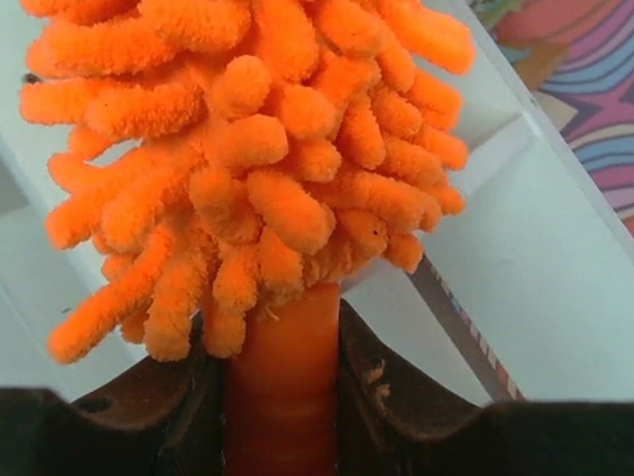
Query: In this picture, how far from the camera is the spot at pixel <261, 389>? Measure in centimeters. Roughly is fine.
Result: roughly 11 centimeters
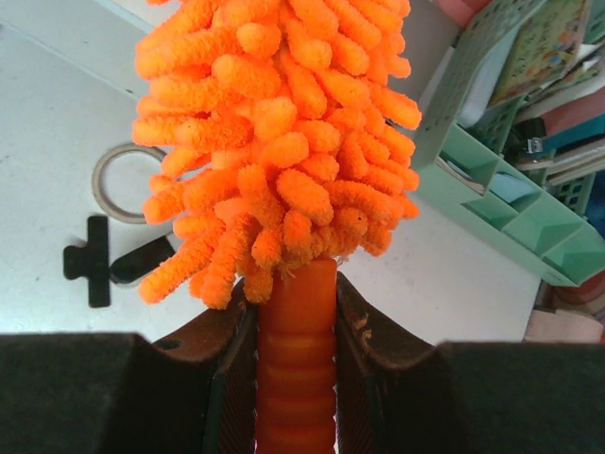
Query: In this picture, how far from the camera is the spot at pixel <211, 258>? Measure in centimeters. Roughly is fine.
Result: roughly 10 centimeters
